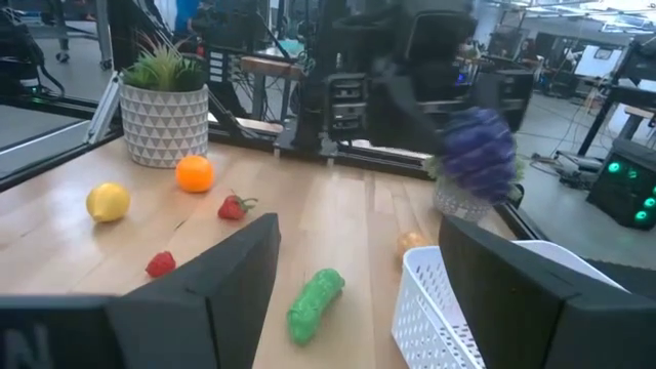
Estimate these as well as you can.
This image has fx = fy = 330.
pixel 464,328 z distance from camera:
336mm
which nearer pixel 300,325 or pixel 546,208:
Pixel 300,325
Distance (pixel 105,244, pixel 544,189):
3584mm
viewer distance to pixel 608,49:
3885mm
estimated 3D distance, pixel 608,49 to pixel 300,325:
5191mm
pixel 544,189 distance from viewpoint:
3112mm
